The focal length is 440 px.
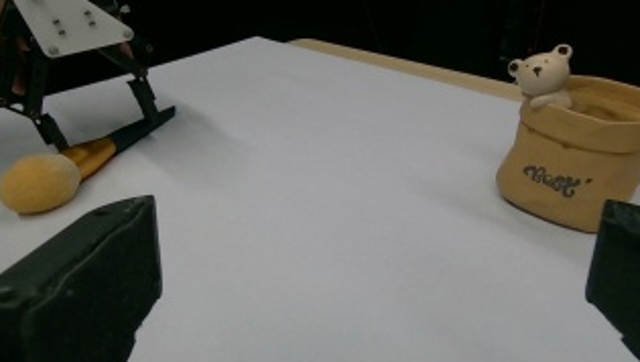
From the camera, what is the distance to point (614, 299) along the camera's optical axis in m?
0.080

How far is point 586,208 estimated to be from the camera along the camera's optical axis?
0.853 feet

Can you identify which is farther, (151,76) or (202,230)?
(151,76)

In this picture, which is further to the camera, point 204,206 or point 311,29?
point 311,29

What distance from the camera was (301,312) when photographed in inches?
9.22

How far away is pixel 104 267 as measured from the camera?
0.234 feet

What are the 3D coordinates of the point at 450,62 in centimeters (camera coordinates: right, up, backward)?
(42.9, 39.3, -144.3)

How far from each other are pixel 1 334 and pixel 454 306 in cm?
21.2

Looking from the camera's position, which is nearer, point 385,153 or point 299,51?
point 385,153

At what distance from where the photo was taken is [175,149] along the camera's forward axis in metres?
0.401

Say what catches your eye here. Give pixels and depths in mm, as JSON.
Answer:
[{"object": "brush", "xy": [41, 182], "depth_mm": 317}]

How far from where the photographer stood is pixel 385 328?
0.221 meters

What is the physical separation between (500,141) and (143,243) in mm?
350

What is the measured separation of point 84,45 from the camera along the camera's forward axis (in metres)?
0.317

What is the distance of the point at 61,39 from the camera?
1.011 feet

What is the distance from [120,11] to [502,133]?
0.331m

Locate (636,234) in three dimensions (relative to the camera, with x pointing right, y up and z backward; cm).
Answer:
(5.5, -0.9, -7.5)

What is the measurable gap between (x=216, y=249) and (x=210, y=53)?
0.445m
